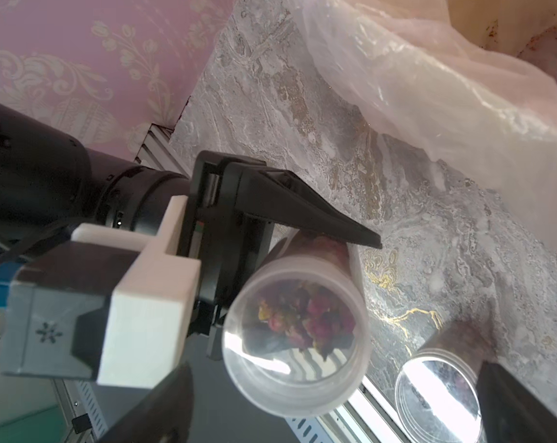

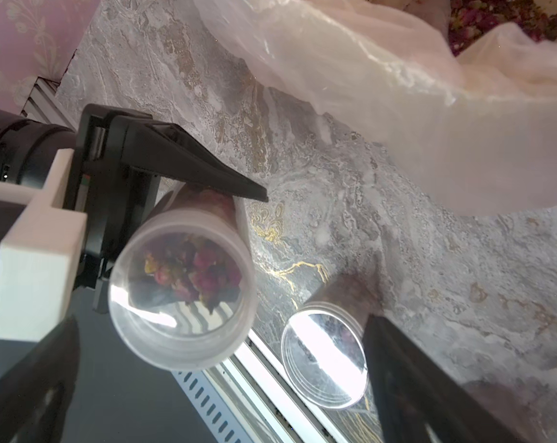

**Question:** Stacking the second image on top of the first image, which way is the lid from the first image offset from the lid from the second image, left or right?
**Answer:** Right

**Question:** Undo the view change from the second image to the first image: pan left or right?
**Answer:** Right

